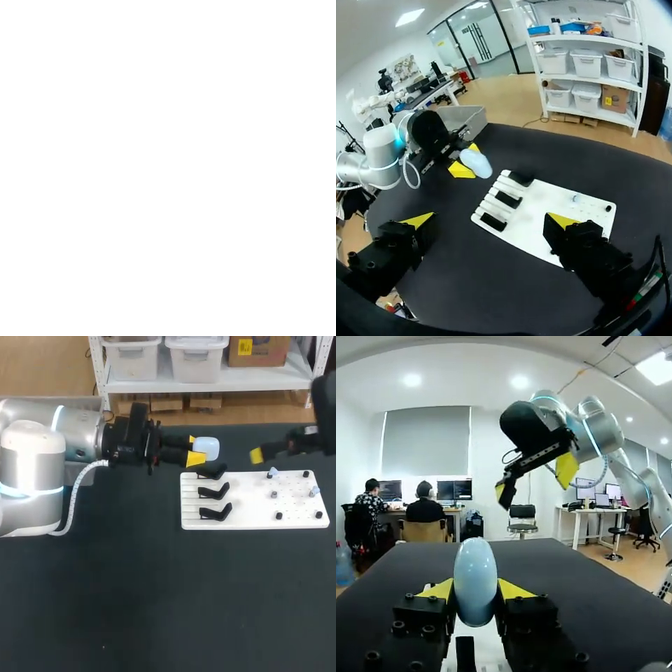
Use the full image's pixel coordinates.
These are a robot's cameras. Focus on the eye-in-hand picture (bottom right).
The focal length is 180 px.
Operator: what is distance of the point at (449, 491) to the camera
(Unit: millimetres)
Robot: The point at (449, 491) sits about 2661 millimetres away.
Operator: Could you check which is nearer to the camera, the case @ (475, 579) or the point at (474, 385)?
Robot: the case @ (475, 579)
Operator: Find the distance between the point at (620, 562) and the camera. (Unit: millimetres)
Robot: Estimated at 2151 millimetres.
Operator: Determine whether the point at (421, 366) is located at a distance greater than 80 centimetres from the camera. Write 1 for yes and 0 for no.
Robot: 1
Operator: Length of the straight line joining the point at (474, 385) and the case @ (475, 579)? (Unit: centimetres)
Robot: ~275.5 centimetres
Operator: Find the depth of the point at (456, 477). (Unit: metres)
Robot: Depth: 2.800 metres.
